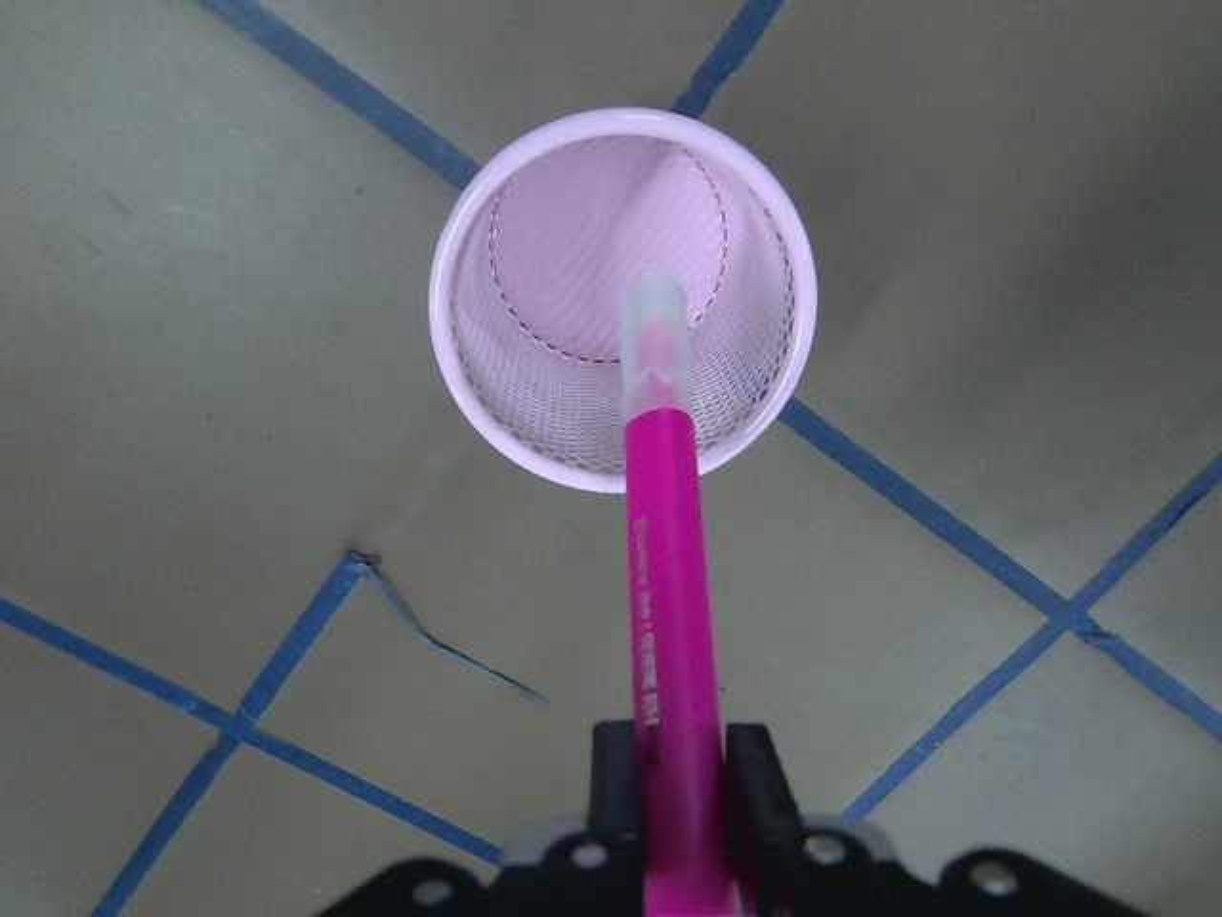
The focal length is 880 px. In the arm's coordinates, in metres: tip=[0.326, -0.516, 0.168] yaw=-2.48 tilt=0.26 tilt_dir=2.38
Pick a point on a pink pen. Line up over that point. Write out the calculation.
Pink pen: at (690, 879)
Spot straight below the gripper: (682, 784)
Gap right in the image ≈ -0.002 m
Gap up in the image ≈ 0.001 m
Image right, in the arm's axes = (cos(yaw), sin(yaw)) = (cos(-2.48), sin(-2.48)) = (-0.789, -0.614)
Image up, in the arm's axes = (-sin(yaw), cos(yaw)) = (0.614, -0.789)
Move = gap right × image right + gap up × image up = -0.002 × (-0.789, -0.614) + 0.001 × (0.614, -0.789) = (0.002, 0.000) m
Target = tip + move = (0.326, -0.516) + (0.002, 0.000) = (0.328, -0.516) m
Distance to move = √(0.002² + 0.000²) = 0.002 m
Lined up already (within 0.02 m)? 0.002 < 0.02, so yes
